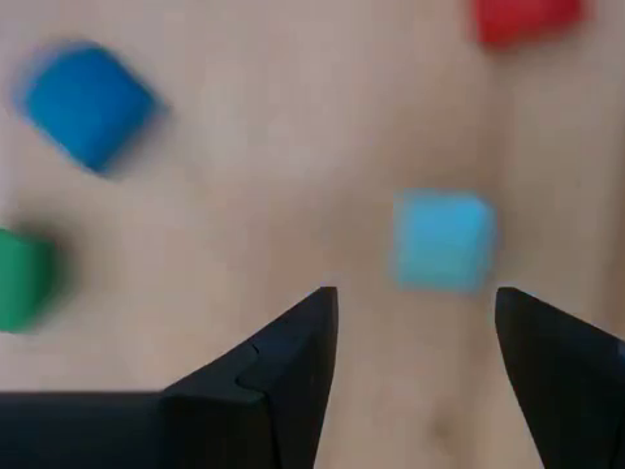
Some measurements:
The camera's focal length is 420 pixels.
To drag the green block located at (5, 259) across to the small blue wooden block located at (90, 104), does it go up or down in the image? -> up
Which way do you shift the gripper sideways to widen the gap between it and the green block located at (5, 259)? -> right
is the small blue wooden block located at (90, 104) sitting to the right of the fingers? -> no
